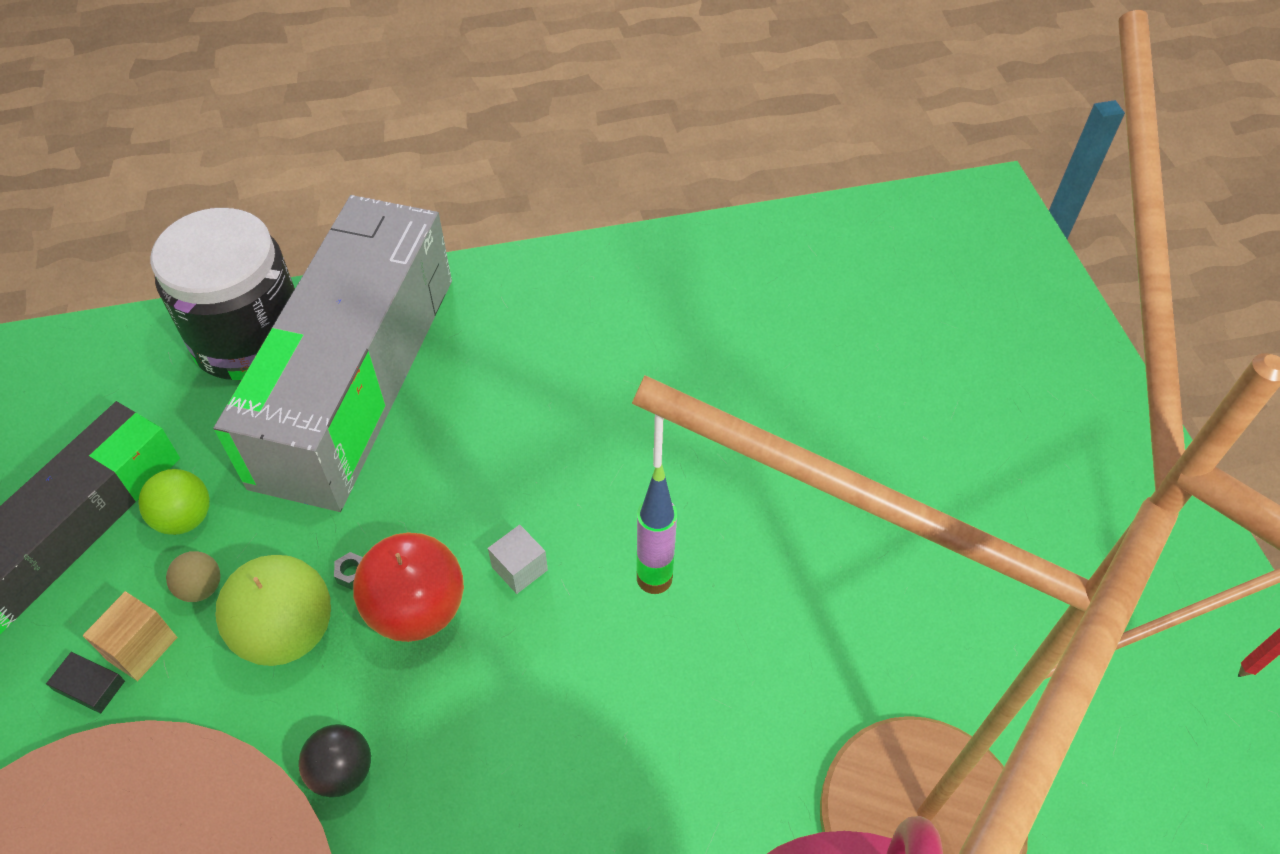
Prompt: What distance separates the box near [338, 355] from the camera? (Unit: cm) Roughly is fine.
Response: 72 centimeters

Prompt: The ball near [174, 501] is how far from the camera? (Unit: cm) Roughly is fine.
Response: 70 centimeters

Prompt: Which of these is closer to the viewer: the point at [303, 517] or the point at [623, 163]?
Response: The point at [303, 517]

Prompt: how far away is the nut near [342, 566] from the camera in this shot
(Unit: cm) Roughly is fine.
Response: 71 centimeters

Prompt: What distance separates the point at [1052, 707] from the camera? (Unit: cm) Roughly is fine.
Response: 27 centimeters

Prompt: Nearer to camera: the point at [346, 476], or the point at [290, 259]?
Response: The point at [346, 476]

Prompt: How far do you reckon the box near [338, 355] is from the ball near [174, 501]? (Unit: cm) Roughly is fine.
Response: 14 centimeters

